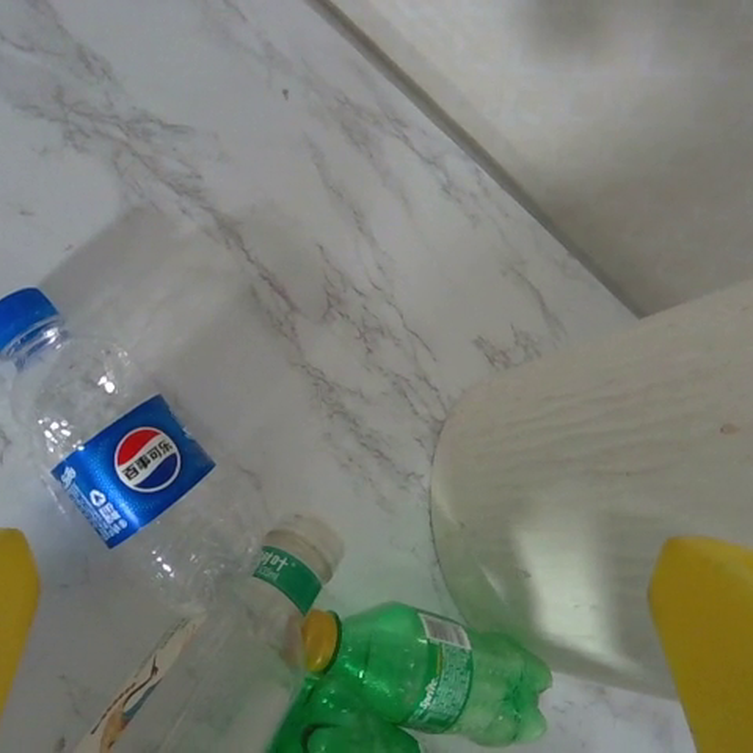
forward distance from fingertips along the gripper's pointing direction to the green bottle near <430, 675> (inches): 5.1
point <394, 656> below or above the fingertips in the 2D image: below
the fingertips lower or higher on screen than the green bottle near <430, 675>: higher
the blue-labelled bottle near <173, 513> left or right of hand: left
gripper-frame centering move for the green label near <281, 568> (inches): left by 1.2, down by 6.2
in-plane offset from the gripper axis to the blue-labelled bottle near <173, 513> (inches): left by 2.8, down by 4.0
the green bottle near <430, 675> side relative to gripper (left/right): right
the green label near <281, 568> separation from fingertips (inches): 8.4
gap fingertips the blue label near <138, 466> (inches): 6.8
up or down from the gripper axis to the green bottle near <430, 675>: down
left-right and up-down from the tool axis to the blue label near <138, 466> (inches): left by 3.3, down by 3.3
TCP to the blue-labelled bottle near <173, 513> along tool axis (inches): 4.8
